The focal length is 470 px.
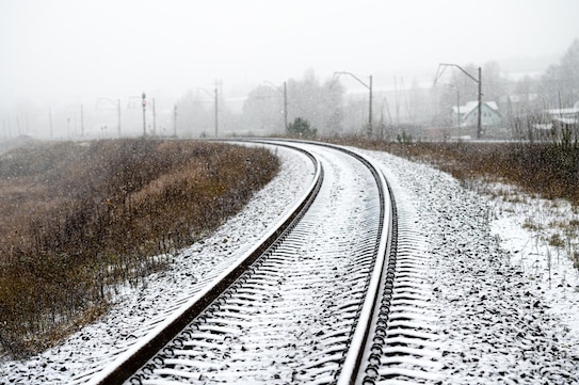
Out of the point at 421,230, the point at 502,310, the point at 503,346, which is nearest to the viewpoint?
the point at 503,346

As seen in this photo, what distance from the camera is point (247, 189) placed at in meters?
14.2

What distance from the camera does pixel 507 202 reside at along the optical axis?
38.6 ft

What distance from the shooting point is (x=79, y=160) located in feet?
131

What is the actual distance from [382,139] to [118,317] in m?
27.3

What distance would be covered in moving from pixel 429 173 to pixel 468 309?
40.2ft

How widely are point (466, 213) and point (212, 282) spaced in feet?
22.8

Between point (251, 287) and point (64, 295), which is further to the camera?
point (64, 295)

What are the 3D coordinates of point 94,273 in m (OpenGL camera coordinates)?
(-3.44, -1.43, -8.13)

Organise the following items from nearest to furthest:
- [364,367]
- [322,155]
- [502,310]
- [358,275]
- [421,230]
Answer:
[364,367]
[502,310]
[358,275]
[421,230]
[322,155]

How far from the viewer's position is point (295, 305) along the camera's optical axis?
536 cm

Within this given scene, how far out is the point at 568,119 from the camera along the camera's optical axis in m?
17.0

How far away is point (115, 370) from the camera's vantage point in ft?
11.4

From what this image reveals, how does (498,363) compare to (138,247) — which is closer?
(498,363)

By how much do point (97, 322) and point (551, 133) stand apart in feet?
50.0

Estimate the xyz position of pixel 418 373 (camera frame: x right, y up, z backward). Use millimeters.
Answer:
(1007, -1416, -3641)

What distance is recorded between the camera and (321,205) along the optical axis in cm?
1126

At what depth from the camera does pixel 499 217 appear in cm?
1036

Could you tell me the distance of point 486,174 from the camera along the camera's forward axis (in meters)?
15.9

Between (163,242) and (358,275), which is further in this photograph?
(163,242)

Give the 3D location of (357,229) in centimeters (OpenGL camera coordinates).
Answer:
(130, -71, -892)

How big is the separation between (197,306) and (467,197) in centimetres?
955

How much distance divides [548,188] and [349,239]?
7503 millimetres
